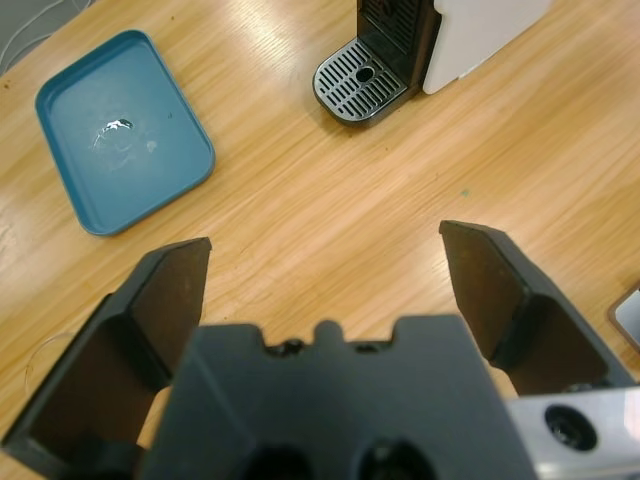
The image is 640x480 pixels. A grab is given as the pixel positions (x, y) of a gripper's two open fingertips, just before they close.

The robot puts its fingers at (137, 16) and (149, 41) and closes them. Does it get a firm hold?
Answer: No

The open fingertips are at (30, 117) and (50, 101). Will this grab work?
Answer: No

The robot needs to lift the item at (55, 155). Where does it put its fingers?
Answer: [[170, 98], [189, 86]]

